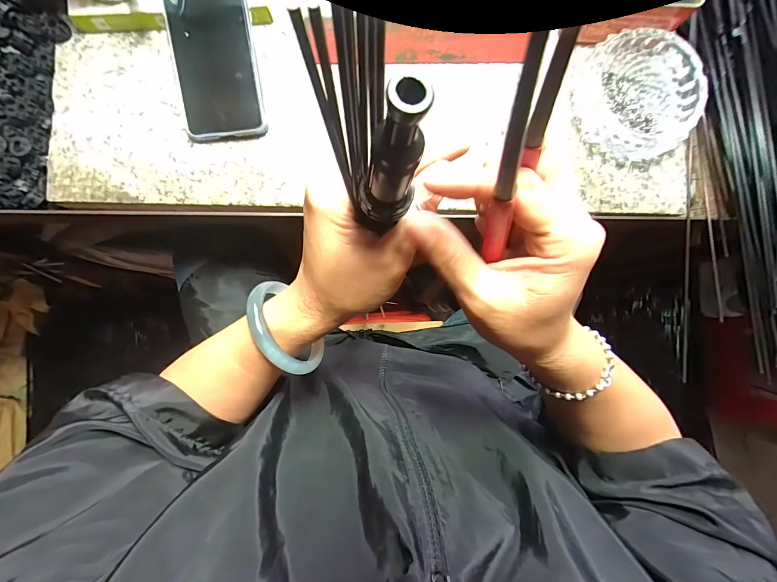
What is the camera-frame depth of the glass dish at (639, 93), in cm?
33.6
